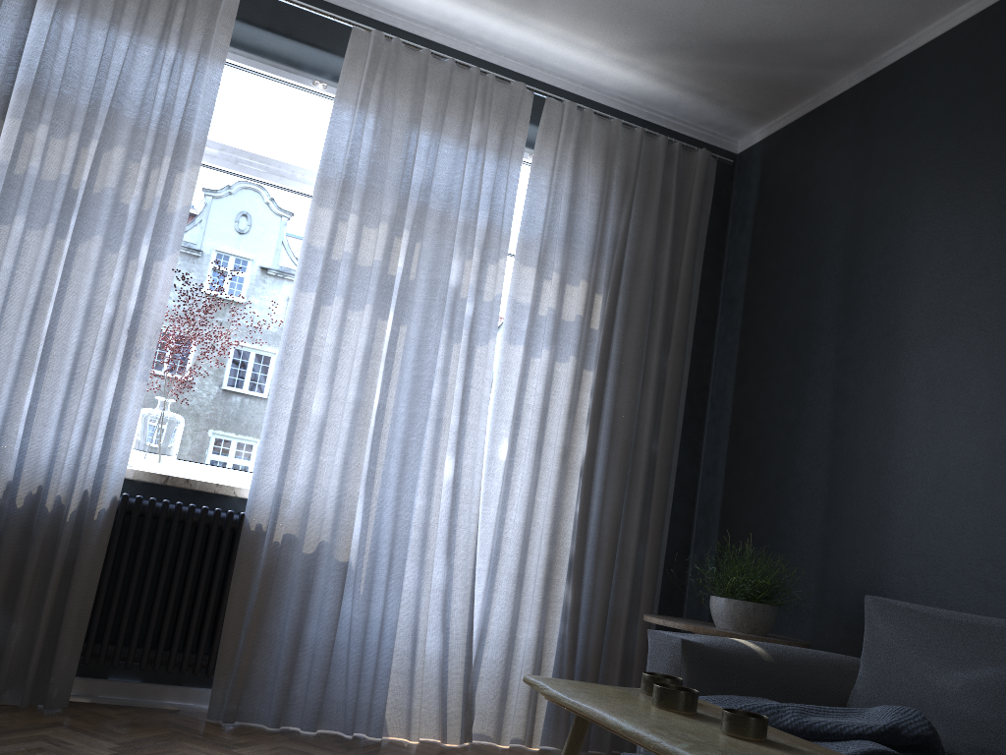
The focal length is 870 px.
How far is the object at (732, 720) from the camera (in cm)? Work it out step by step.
Endpoints: (642, 681), (767, 730)
True span ≈ 21.2 cm
Span in the image = √((767 - 642)² + (730 - 681)²) = 134 px
Distance from the camera = focal length × true span / span in the image = 870 × 21.2 / 134 = 137.6 cm
